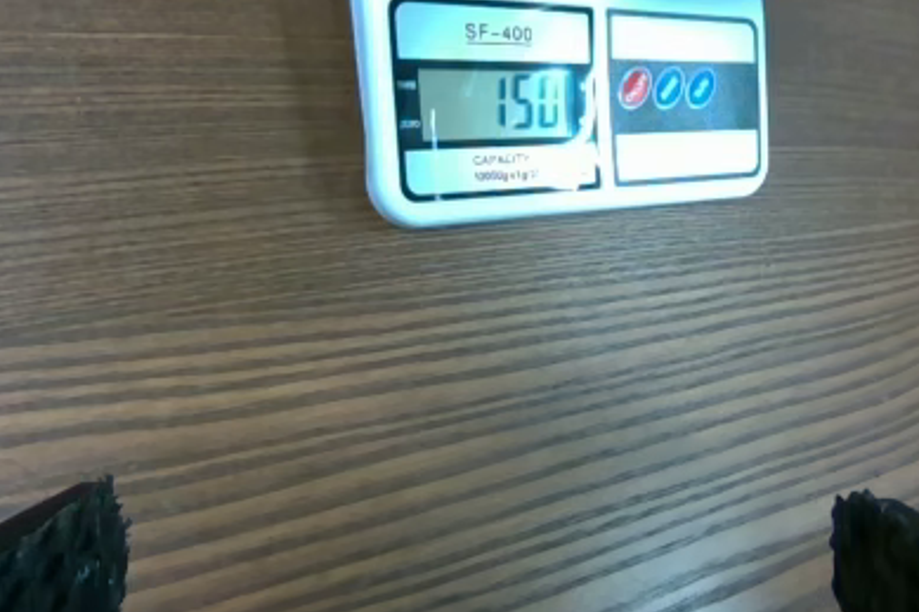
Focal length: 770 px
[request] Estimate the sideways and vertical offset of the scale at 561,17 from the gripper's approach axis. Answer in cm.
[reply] right: 1.9 / up: 3.6
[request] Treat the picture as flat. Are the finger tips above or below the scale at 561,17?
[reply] below
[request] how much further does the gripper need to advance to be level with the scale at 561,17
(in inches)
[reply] 6.6
